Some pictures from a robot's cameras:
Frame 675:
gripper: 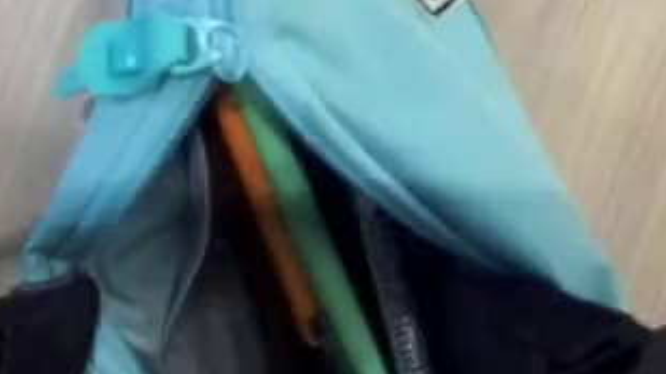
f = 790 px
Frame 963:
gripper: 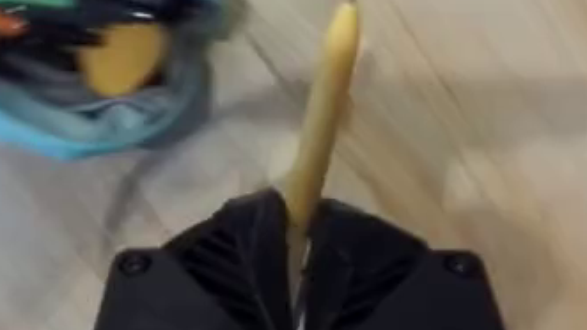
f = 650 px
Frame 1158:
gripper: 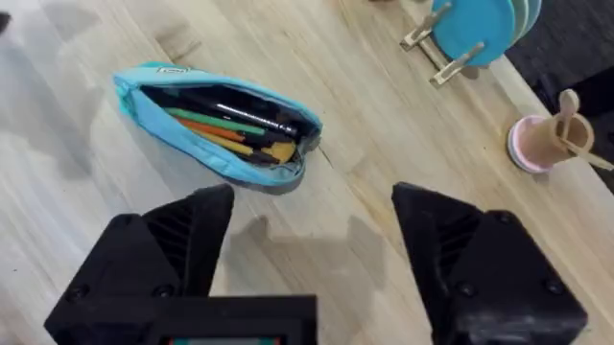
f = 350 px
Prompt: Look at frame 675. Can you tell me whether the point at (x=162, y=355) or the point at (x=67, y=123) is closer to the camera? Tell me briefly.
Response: The point at (x=162, y=355) is the nearer one.

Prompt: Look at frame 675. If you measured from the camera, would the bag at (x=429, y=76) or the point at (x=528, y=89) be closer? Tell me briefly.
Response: The bag at (x=429, y=76), it seems.

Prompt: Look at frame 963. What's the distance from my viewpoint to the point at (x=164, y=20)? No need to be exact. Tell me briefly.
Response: Approximately 286 mm.

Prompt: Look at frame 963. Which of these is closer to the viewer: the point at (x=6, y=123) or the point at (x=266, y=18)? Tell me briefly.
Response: The point at (x=6, y=123) is in front.

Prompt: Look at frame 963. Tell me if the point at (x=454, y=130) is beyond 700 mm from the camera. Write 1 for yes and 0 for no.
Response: 0

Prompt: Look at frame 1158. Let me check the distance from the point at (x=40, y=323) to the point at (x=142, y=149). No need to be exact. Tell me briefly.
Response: About 217 mm, straight-line.

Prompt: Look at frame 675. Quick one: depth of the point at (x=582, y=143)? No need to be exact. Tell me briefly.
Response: Maybe 269 mm.

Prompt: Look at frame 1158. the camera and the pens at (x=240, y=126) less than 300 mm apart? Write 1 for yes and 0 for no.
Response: 0

